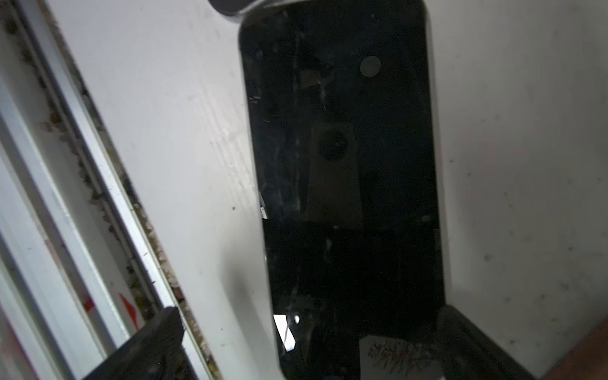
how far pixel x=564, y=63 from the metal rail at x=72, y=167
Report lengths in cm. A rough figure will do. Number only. 22
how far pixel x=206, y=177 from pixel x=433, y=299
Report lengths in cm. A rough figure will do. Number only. 10
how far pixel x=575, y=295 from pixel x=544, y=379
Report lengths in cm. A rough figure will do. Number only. 4
